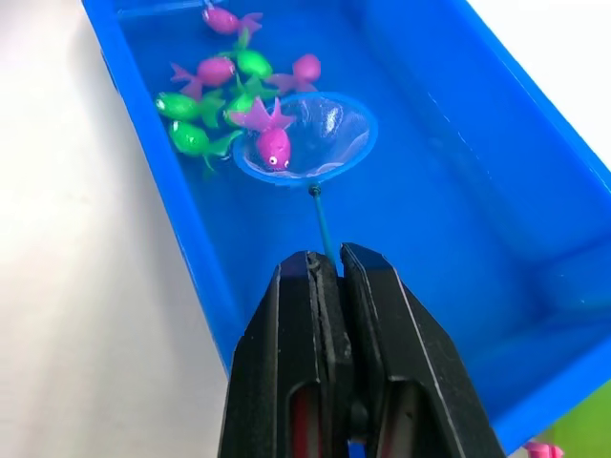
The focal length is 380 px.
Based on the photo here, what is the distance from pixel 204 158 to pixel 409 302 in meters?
0.15

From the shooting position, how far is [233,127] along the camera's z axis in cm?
19.9

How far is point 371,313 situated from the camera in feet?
0.21

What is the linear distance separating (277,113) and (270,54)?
70mm

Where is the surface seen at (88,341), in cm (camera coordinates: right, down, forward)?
(-10.0, 5.3, 16.9)

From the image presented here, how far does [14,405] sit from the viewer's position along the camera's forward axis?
0.508ft

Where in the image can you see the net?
(303, 140)

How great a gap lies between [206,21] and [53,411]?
21.8 cm

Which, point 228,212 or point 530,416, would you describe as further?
point 228,212

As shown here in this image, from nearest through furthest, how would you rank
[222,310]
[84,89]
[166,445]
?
1. [222,310]
2. [166,445]
3. [84,89]

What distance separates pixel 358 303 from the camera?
68 mm

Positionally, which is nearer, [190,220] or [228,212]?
[190,220]

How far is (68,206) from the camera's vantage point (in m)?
0.19

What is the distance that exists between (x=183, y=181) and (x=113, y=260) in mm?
79

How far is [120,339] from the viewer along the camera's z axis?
172 mm

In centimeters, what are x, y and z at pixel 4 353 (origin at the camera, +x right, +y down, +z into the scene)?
(-13.2, 5.6, 16.1)

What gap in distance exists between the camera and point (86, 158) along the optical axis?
0.675 feet

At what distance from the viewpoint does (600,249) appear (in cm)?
17.3
